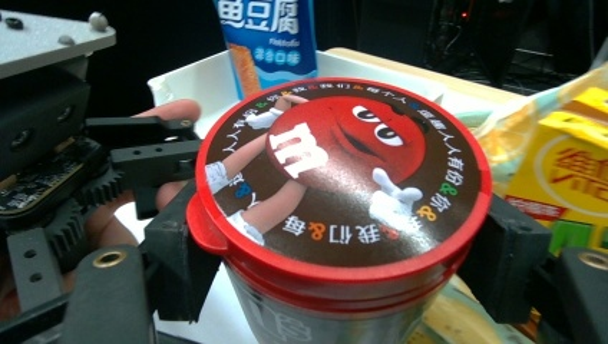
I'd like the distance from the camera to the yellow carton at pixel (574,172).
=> 11.5cm or so.
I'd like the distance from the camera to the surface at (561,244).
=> 13.0cm or so.
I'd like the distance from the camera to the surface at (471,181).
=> 7.0cm or so.
